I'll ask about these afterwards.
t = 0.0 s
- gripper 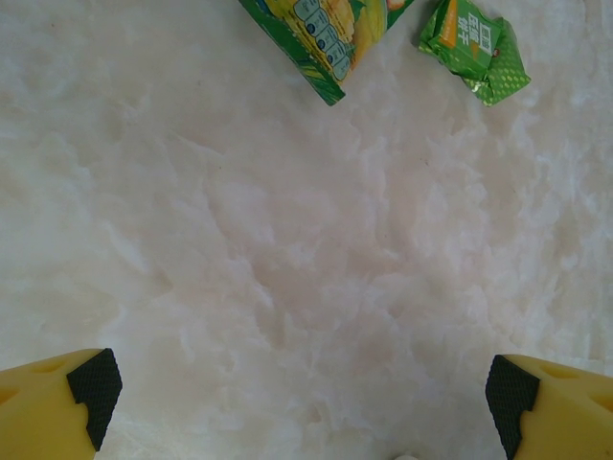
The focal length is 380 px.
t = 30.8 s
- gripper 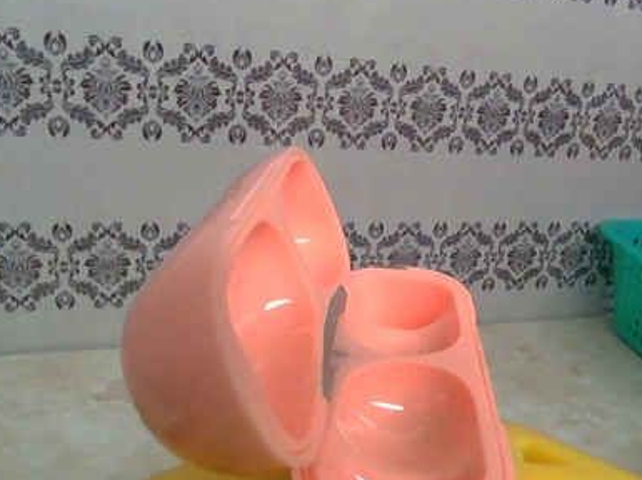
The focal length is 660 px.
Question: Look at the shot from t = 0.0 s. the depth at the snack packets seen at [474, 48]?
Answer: approximately 22.8 cm

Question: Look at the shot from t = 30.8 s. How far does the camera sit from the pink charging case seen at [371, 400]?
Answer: approximately 7.5 cm

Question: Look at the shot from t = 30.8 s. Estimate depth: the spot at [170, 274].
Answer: approximately 6.2 cm

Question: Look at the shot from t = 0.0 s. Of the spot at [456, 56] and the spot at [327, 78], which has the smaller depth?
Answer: the spot at [327, 78]

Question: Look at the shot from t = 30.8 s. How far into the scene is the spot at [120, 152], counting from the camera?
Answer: approximately 47.7 cm

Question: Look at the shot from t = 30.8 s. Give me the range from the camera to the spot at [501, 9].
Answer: approximately 49.9 cm

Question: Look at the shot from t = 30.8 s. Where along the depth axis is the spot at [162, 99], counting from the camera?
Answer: approximately 46.9 cm

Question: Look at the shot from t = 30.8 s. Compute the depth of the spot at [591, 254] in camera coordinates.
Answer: approximately 62.4 cm

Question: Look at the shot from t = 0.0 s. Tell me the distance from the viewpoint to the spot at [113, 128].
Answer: approximately 16.5 cm

